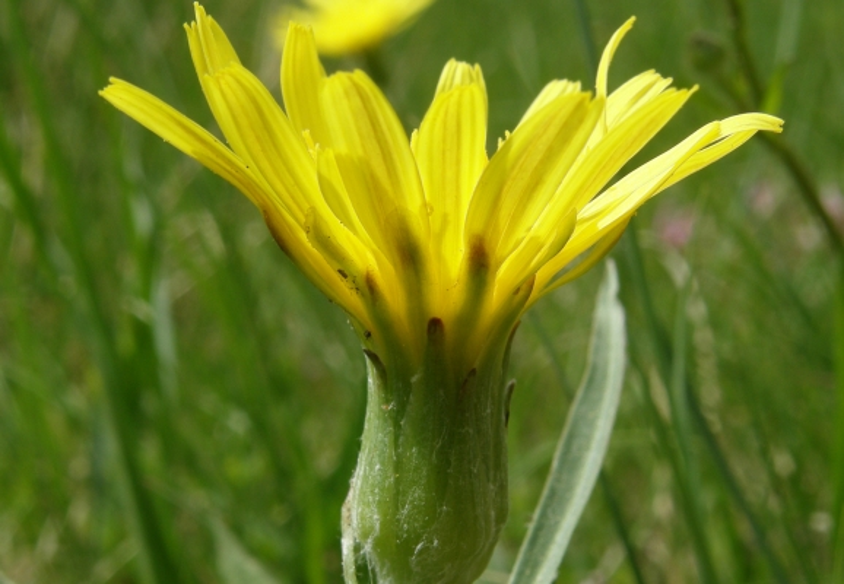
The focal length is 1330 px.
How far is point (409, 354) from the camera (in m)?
0.08
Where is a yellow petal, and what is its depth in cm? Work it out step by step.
Position in the image: (451, 161)
Opposite edges: (443, 276), (459, 69)
Size in pixels = sqrt((459 - 443)^2 + (276 - 69)^2) = 208 px
Real size ≈ 1.2 cm
Depth = focal length * real size / size in pixels = 1330 * 1.2 / 208 = 7.7 cm
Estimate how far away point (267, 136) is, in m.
0.08
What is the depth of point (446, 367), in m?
0.08
